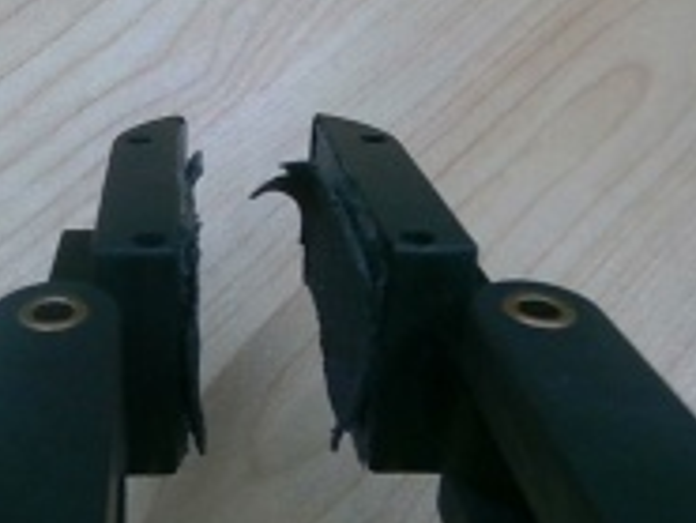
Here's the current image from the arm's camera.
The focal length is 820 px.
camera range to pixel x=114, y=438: 5.8 centimetres
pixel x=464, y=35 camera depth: 16.4 centimetres
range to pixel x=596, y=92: 16.1 centimetres
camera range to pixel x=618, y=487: 6.1 centimetres
